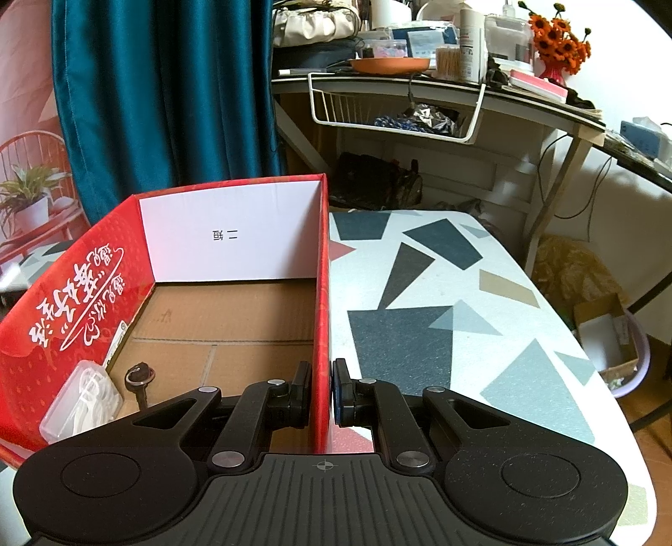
What is the distance between the camera and the surface at (370, 121)? Reply in plain English. -> Maybe 61.2 cm.
Tell me which of the surface at (548, 201) and the surface at (259, 206) is more distant from the lens. Reply in plain English. -> The surface at (548, 201) is the farther one.
Which one's further back, the surface at (147, 389) or the surface at (322, 371)? Reply in plain English. -> Looks like the surface at (147, 389).
how far away is the surface at (416, 215) from the camera in this shot
Reply in plain English. -> Its depth is about 52.5 cm.
How far is the surface at (403, 38) from me, looking through this camera? Reply in plain English. -> Estimated at 57.6 cm.
If you measured straight from the surface at (322, 371) to the surface at (403, 38) with a ruler, what would you get? Reply in plain English. -> Looks like 83.8 cm.
